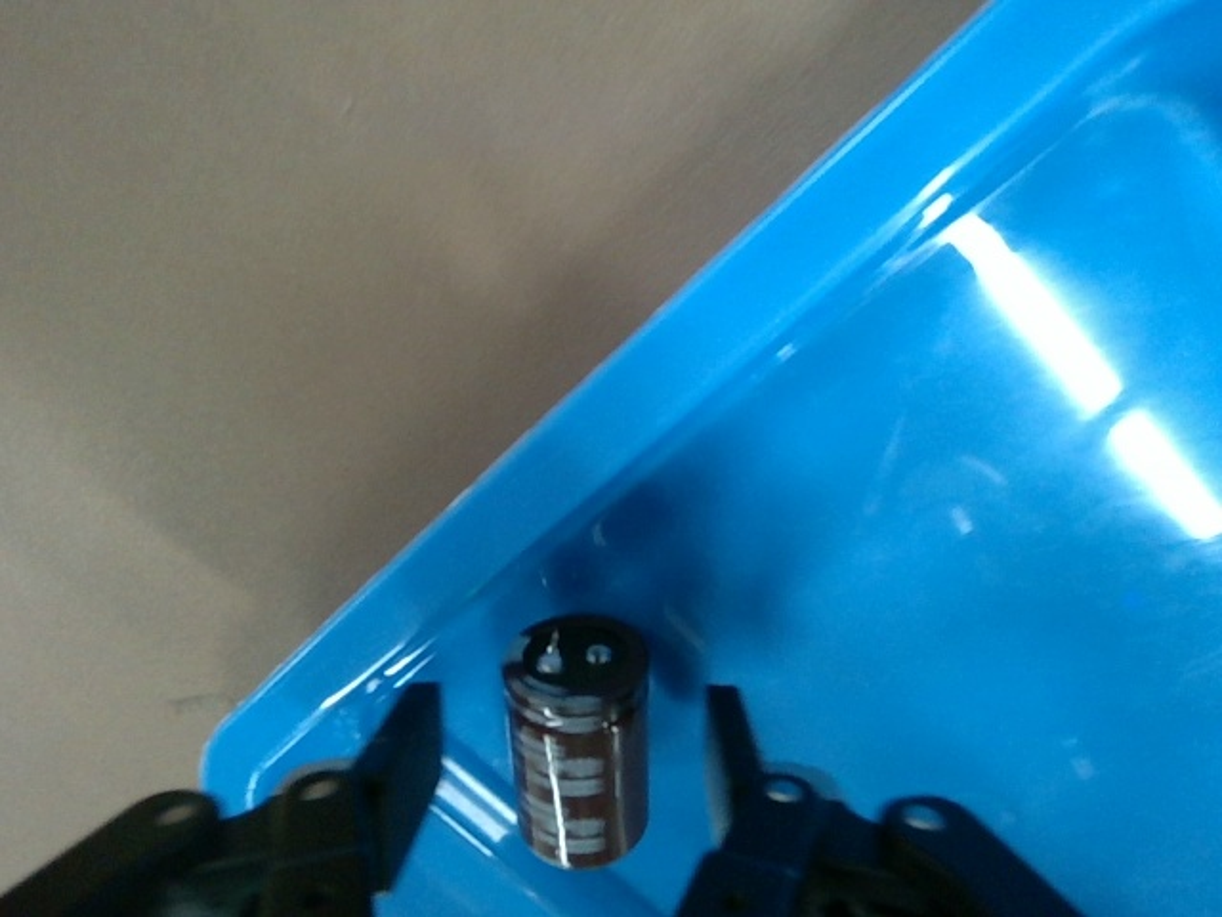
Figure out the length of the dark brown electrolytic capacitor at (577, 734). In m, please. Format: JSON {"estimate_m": 0.048}
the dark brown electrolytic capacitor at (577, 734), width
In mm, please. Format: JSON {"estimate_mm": 25}
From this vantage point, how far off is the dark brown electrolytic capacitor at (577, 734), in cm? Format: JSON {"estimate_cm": 12.9}
